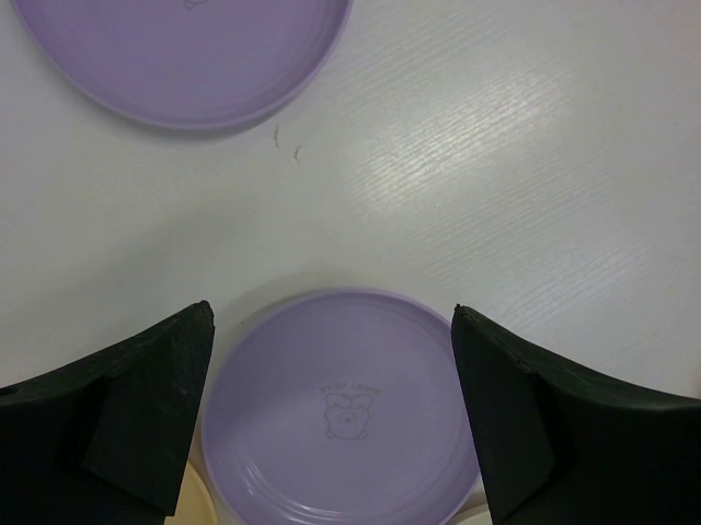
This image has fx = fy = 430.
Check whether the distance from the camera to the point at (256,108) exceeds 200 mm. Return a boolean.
true
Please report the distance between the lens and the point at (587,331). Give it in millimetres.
~320 mm
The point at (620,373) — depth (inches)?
~12.9 in
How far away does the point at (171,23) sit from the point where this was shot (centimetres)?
~26.5 cm
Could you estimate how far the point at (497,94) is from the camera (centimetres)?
~29.2 cm
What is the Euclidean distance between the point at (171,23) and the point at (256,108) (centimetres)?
~7.3 cm
